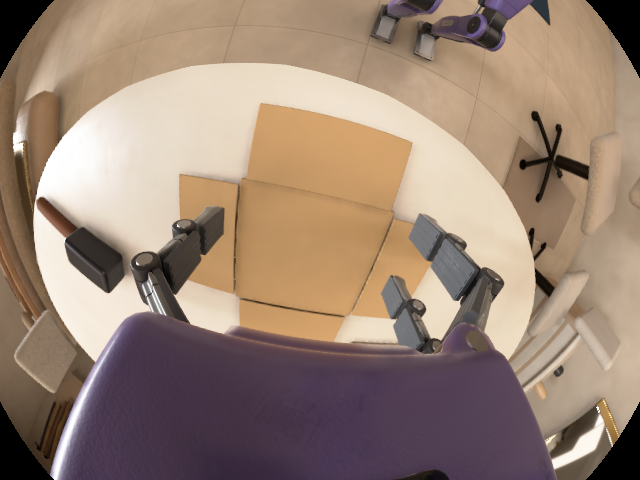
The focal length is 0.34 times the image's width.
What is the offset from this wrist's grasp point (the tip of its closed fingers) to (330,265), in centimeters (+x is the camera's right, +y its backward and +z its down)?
(1.3, -5.2, 2.4)

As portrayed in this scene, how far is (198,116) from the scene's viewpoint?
0.437 ft

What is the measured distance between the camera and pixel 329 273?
0.667ft

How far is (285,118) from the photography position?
0.137 meters

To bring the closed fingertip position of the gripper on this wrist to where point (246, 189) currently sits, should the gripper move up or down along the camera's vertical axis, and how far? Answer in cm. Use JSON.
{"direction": "up", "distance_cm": 4.0}

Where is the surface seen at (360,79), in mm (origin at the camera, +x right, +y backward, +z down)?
(171, -726, -678)

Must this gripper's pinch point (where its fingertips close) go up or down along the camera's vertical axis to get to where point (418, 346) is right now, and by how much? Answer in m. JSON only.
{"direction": "down", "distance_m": 0.063}

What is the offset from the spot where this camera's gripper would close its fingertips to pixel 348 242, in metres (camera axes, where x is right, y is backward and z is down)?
(0.028, -0.040, 0.002)

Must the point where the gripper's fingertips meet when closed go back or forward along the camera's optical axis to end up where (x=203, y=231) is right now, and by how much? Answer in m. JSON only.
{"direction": "back", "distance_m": 0.038}

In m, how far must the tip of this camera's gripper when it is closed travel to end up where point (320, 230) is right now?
0.035

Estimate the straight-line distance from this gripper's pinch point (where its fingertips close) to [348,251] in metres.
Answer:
0.054

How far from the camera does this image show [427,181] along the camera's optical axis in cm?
16.3

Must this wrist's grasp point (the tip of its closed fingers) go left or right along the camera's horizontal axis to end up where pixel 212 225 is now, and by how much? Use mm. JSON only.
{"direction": "left", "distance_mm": 61}

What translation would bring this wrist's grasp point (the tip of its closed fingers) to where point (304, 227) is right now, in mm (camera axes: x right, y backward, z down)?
(-10, -33, -10)

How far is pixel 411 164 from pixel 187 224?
0.165 m

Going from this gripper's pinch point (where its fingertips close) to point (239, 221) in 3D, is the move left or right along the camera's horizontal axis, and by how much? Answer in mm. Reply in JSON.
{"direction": "left", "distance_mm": 66}

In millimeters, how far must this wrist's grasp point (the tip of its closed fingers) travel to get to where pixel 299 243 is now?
43

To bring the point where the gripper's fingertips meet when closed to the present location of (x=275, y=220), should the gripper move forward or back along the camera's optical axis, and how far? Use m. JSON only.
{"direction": "forward", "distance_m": 0.029}

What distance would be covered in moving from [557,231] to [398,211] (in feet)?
7.339

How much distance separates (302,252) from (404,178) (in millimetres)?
108
